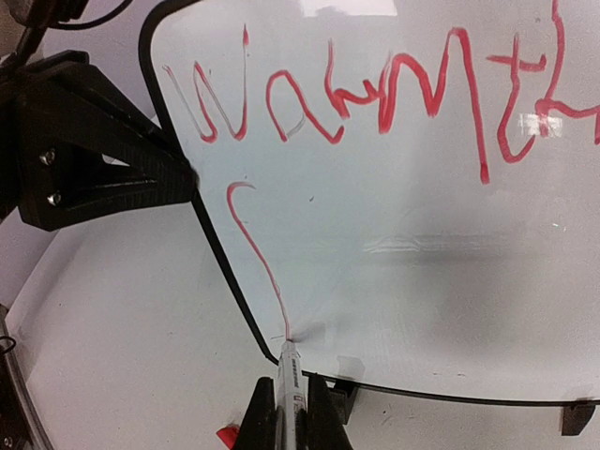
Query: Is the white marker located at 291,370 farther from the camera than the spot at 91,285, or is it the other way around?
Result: the spot at 91,285
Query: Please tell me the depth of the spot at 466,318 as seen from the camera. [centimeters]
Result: approximately 12 centimeters
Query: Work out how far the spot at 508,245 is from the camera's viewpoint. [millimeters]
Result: approximately 91 millimeters
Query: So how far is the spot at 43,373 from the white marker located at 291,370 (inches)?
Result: approximately 15 inches
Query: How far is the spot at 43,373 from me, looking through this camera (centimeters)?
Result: approximately 29 centimeters
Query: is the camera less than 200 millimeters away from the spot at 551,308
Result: yes
